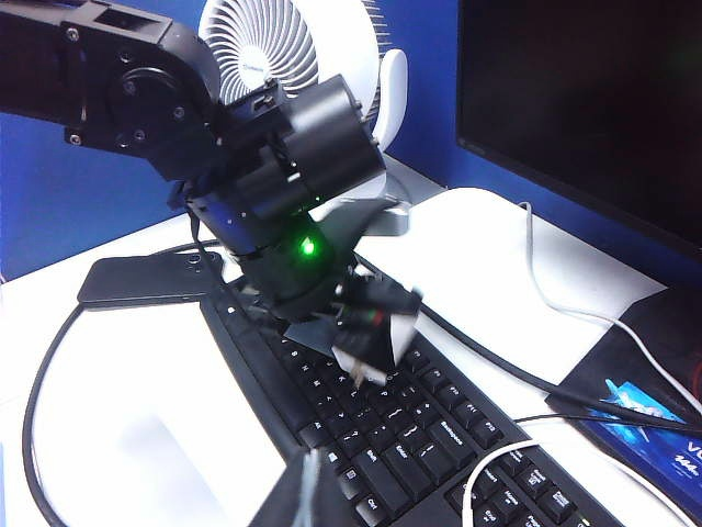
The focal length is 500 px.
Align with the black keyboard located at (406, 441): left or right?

right

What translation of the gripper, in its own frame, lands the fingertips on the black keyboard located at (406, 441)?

4.1 cm to the right; 22.3 cm down; 18.3 cm forward

